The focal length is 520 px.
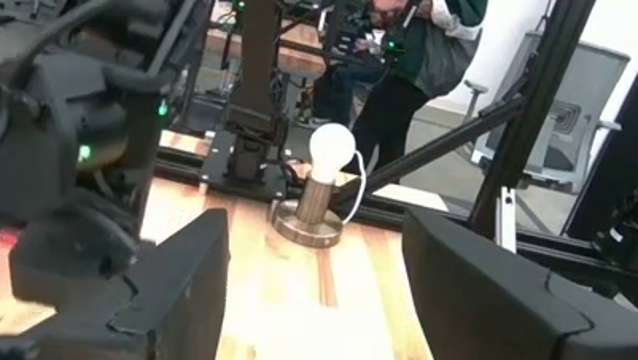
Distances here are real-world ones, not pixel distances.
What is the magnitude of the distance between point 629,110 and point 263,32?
8.483 ft

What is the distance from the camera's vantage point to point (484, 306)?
0.08m

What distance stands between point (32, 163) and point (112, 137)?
4.8 centimetres

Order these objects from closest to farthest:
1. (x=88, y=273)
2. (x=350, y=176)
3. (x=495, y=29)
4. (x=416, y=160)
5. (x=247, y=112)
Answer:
(x=88, y=273) → (x=247, y=112) → (x=416, y=160) → (x=350, y=176) → (x=495, y=29)

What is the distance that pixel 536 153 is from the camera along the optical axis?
252.5cm

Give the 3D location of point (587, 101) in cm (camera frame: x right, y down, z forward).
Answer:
(123.6, -36.8, 246.7)

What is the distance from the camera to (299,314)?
0.55 meters

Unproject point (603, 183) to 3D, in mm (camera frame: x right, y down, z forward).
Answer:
(1390, 14, 2653)

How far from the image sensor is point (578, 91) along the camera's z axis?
2.44m

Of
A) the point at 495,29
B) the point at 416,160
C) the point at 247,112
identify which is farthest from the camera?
the point at 495,29

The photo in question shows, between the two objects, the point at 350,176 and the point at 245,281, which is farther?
the point at 350,176

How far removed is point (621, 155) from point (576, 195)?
0.949ft

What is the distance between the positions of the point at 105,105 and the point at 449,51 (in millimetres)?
1995

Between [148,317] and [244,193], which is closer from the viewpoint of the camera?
[148,317]

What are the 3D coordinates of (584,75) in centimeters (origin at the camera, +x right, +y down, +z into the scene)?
(119.8, -47.6, 240.9)

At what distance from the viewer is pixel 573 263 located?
81.3 centimetres

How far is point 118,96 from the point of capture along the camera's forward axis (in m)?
0.28

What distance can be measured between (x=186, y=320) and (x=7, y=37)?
15.532ft

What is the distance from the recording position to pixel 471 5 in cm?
201.9

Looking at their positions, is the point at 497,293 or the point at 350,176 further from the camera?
the point at 350,176

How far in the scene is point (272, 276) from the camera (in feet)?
1.94

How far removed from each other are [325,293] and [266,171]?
9.42 inches

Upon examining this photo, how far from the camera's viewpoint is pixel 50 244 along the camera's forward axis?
0.908ft
